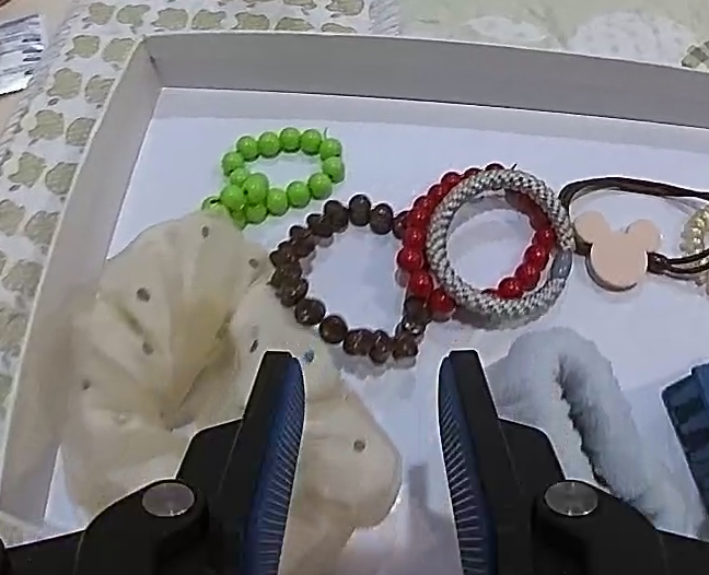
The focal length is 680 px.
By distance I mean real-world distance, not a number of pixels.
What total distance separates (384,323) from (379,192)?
0.184ft

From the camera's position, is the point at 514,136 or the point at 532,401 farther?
the point at 514,136

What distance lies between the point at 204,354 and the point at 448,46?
0.159m

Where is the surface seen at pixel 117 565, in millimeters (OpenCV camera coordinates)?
(-27, 33, 70)

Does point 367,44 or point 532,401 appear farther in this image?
point 367,44

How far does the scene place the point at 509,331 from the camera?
0.795 ft

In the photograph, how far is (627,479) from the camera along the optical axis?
0.586 ft

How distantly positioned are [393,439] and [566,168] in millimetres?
135

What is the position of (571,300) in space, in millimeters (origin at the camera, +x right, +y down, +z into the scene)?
(82, 6, 247)

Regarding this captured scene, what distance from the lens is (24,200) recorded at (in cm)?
27.3

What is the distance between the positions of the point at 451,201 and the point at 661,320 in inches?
3.73

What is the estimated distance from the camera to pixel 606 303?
9.69 inches

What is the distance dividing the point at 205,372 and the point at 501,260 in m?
0.119

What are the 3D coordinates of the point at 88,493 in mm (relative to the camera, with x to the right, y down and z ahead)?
(-80, 64, 186)

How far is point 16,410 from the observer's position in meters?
0.200

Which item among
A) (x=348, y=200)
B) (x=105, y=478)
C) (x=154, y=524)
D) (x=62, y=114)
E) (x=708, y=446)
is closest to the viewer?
(x=154, y=524)

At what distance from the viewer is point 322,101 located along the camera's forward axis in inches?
11.38

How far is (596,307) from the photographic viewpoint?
24.5cm

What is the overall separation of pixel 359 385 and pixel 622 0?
252 mm

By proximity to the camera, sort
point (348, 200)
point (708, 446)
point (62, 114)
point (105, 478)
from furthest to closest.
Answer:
point (62, 114), point (348, 200), point (708, 446), point (105, 478)

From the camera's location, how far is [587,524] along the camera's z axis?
76mm

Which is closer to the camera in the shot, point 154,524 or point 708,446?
point 154,524

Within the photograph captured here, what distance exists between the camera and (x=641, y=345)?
9.38 inches
